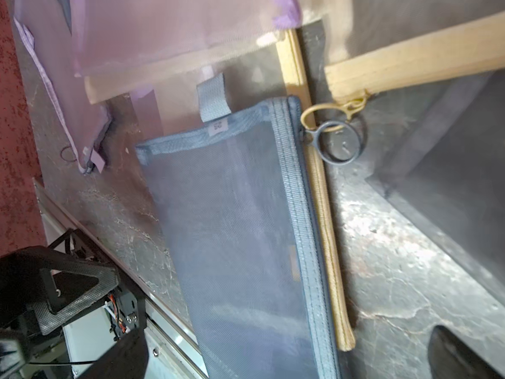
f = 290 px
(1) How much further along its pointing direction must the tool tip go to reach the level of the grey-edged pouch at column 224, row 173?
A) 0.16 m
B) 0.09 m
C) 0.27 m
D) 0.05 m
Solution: B
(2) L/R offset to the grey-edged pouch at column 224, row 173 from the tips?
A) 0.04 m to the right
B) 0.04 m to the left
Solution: B
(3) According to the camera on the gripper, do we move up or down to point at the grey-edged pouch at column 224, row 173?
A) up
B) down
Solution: A
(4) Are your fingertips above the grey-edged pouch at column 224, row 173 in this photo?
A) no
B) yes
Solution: A
